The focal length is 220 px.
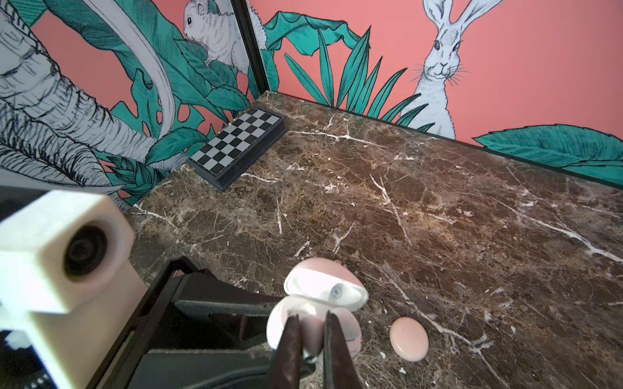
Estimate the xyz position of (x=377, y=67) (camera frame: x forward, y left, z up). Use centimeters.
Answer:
(53.0, -16.6, 30.6)

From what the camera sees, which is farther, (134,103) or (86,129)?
(134,103)

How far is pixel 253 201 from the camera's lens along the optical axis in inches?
19.33

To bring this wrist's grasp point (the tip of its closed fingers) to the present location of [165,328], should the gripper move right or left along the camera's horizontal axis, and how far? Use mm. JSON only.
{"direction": "left", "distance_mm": 76}

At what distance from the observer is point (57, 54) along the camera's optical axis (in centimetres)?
38.7

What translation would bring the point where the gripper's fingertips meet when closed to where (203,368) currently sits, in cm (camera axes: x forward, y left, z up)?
(0.4, 4.7, -2.0)

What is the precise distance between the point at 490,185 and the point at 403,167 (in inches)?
6.40

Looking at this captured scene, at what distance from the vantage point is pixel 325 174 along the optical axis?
1.653 feet

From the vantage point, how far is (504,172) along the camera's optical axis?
44.2 cm

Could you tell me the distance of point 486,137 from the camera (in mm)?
497

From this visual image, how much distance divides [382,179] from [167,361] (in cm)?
45.0

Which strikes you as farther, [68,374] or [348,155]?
[348,155]

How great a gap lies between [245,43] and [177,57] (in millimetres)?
221

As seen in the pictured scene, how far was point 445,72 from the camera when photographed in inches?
18.10

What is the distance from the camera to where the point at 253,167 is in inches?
21.63

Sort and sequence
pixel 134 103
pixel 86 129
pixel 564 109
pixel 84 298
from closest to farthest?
1. pixel 84 298
2. pixel 564 109
3. pixel 86 129
4. pixel 134 103

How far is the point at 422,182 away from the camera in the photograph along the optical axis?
45.5cm

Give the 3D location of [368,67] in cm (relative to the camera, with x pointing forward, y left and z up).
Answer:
(54.3, -14.9, 31.2)

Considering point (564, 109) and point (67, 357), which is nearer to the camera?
point (67, 357)

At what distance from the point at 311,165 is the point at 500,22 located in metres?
0.411

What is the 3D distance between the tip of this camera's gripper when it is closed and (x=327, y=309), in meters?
0.022

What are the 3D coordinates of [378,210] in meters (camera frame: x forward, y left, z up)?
(0.434, -0.139, -0.017)

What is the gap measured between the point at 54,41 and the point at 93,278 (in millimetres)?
544

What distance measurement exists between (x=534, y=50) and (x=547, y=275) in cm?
34.8

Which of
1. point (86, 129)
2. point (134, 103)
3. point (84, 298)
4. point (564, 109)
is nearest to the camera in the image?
point (84, 298)

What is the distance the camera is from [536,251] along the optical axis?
0.353m

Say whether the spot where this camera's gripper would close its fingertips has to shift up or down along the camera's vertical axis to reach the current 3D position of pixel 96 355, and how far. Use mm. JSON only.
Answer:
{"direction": "down", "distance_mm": 19}
